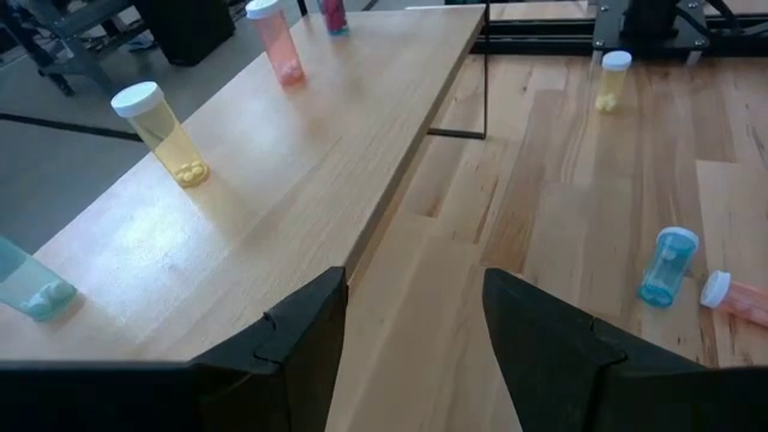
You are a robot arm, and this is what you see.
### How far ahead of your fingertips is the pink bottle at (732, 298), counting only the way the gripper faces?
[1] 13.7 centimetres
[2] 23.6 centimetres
[1] 13.7 centimetres

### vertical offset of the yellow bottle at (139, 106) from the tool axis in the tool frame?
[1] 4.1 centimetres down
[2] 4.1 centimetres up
[2] 4.1 centimetres up

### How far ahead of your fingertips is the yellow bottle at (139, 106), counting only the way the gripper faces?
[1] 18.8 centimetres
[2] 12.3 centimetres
[2] 12.3 centimetres

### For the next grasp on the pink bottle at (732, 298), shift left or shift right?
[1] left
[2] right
[2] right

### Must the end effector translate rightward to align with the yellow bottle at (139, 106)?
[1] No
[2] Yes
[1] No

